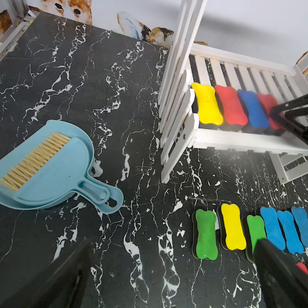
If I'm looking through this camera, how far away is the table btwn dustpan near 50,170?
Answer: 29.2 centimeters
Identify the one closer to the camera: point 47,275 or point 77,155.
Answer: point 47,275
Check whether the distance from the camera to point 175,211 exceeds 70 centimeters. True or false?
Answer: false
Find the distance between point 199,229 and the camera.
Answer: 27.9 centimeters
